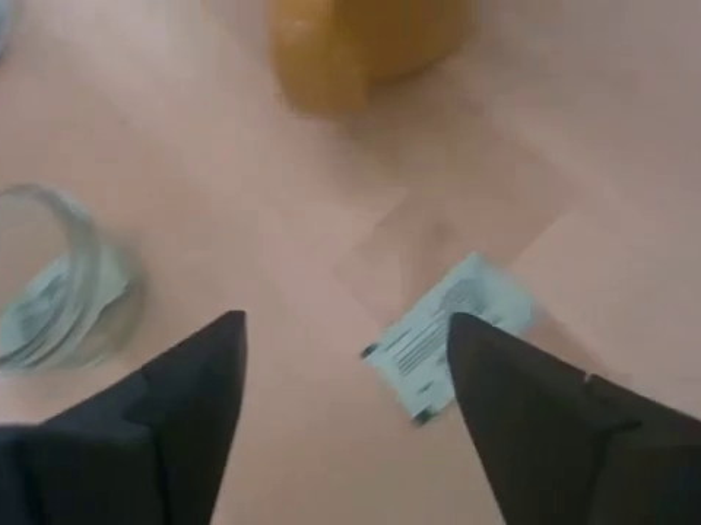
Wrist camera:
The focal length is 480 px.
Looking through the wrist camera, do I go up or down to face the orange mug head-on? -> up
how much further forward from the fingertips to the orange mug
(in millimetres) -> 66 millimetres
